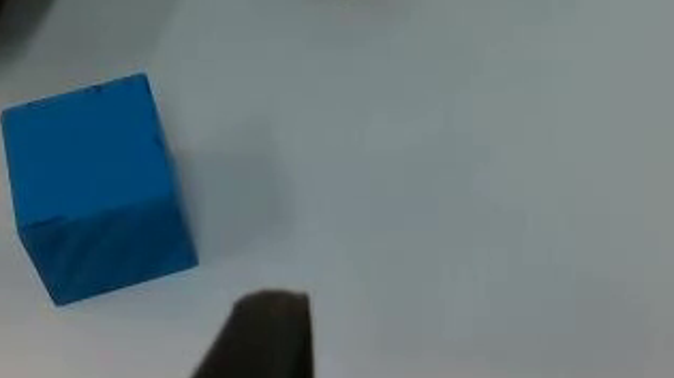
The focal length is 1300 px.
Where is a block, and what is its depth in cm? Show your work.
Location: (93, 171)
Endpoints: (68, 94), (119, 286)
Size in the image = sqrt((119 - 68)**2 + (286 - 94)**2) = 199 px
Real size ~ 6.6 cm
Distance = focal length * real size / size in the image = 1300 * 6.6 / 199 = 43.1 cm
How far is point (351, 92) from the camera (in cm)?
48.5
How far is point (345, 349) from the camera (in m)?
0.42
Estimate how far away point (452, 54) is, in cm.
49.4
